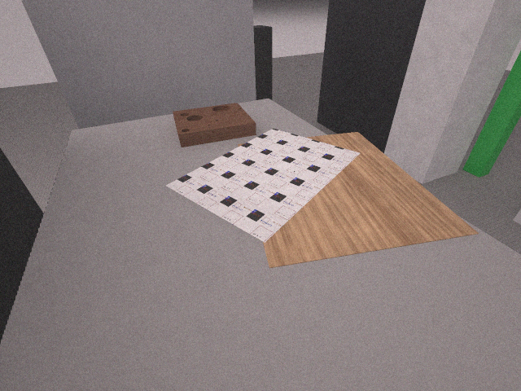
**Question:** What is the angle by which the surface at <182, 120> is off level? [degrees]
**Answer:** Approx. 2°

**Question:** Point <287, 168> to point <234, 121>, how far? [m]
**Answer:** Approx. 0.193 meters

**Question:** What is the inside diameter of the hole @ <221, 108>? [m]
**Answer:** Approx. 0.044 meters

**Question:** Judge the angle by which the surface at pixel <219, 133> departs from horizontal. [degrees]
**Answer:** Approx. 90°

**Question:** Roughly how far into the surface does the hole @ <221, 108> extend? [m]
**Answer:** Approx. 0.011 meters

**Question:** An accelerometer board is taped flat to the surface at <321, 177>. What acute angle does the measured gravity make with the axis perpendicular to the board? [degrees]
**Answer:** Approx. 0°

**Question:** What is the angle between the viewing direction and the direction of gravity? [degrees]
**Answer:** Approx. 54°

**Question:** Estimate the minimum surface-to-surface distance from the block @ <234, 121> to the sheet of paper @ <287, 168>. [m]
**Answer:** Approx. 0.010 meters

